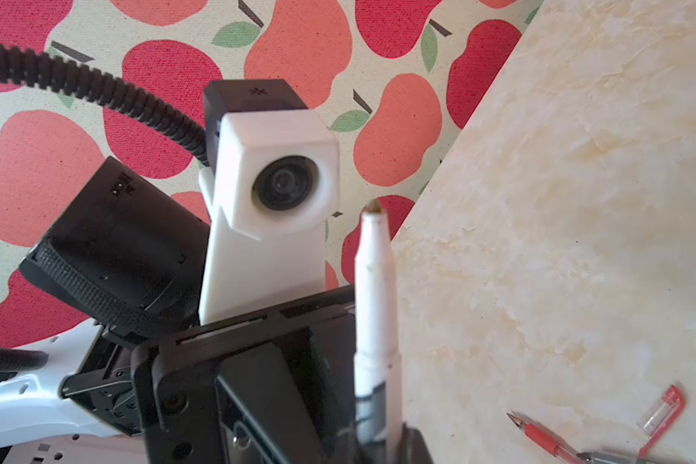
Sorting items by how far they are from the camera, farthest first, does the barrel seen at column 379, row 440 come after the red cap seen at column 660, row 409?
yes
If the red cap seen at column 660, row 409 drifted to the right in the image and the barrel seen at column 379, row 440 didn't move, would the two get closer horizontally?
no
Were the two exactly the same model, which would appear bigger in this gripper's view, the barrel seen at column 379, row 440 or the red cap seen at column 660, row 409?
the barrel
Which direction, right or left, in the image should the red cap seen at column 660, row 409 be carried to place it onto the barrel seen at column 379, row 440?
left
